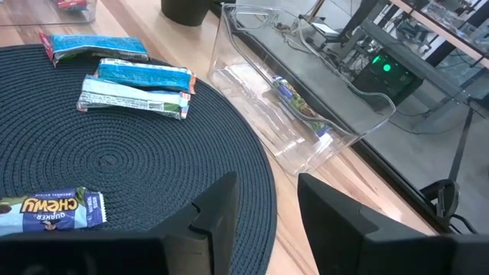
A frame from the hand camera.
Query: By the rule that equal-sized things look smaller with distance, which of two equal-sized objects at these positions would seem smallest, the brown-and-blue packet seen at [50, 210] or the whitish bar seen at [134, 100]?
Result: the whitish bar
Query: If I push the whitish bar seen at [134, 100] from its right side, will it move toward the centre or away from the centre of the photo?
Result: away from the centre
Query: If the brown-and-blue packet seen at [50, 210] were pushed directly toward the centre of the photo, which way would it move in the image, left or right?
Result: right
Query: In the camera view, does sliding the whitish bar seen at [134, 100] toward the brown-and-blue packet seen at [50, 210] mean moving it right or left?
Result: left
